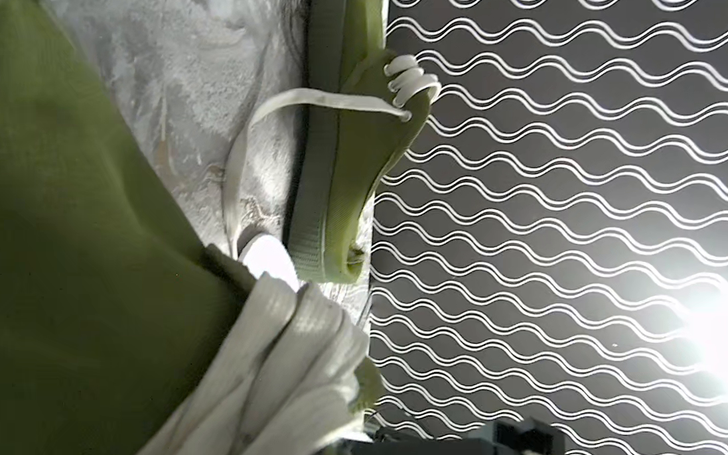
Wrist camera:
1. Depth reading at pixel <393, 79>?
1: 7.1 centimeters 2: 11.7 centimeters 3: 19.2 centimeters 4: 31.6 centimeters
4
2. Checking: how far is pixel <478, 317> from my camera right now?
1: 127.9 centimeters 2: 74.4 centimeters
2
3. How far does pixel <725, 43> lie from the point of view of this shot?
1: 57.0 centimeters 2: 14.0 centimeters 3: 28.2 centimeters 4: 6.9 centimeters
1
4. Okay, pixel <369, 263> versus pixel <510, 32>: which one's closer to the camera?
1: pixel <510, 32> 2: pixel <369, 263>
1
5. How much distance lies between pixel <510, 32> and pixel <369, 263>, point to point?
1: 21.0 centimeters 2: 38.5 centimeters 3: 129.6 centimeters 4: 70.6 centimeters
2
